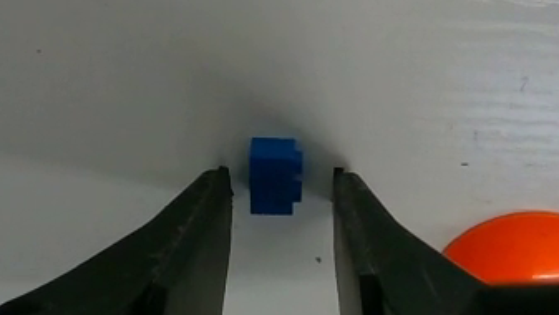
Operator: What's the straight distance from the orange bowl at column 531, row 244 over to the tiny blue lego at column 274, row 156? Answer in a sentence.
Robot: The 3D distance between the orange bowl at column 531, row 244 and the tiny blue lego at column 274, row 156 comes to 2.6 inches.
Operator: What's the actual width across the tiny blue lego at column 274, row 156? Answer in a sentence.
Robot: The width of the tiny blue lego at column 274, row 156 is 0.4 inches.
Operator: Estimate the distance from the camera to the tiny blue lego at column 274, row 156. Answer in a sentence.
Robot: The scene depth at the tiny blue lego at column 274, row 156 is 5.6 inches.
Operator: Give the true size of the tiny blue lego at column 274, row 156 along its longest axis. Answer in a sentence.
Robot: The longest side of the tiny blue lego at column 274, row 156 is approximately 0.7 inches.
